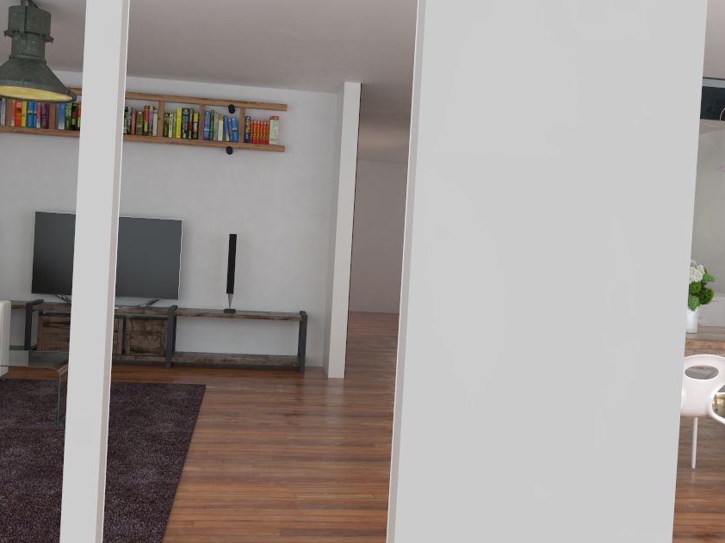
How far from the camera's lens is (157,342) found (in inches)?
257

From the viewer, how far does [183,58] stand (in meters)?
5.86

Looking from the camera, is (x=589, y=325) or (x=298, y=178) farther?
(x=298, y=178)

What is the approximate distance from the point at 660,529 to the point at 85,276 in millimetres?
1704

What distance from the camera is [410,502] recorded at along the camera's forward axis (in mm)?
2056

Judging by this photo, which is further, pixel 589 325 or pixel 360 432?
pixel 360 432

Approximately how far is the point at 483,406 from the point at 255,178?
5.11 metres

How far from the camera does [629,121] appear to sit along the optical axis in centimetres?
210

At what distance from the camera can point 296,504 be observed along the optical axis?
3379 mm

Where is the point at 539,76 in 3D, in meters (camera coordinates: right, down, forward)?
(0.48, -0.53, 2.05)

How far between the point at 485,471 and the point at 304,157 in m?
5.16

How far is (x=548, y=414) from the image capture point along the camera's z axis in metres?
2.10

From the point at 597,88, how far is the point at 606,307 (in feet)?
1.97

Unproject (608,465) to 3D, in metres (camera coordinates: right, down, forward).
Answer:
(0.68, 0.53, 2.13)

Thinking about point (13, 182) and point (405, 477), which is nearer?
point (405, 477)

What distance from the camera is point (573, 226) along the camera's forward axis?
2.09 m

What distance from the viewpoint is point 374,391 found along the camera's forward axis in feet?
19.8

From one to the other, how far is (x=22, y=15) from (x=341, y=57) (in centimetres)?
217

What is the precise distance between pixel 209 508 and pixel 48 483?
76 centimetres

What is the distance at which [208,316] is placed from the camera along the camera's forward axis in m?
6.52

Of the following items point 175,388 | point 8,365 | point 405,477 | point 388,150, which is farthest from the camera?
point 388,150

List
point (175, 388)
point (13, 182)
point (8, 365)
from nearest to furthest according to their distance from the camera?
point (8, 365) < point (175, 388) < point (13, 182)

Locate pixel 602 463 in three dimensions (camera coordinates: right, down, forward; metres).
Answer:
(0.66, 0.53, 2.13)
